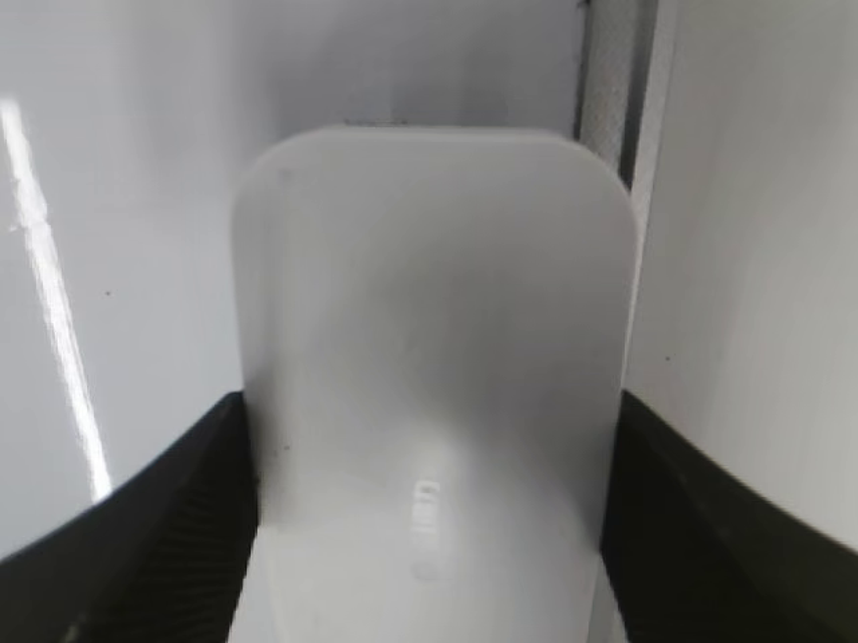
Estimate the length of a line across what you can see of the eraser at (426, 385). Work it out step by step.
Physical size ≈ 6.3 cm
Endpoints: (244, 385), (620, 385)
Size in pixels = 620 − 244 = 376 px
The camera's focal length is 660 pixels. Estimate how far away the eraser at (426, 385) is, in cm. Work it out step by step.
Depth = focal length × physical size / size in pixels = 660 × 6.3 / 376 = 11.1 cm
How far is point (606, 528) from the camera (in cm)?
11.1
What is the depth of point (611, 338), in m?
0.11
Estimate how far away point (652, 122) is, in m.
0.15
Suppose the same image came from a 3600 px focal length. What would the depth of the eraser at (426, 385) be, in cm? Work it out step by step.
Depth = focal length × physical size / size in pixels = 3600 × 6.3 / 376 = 60.3 cm
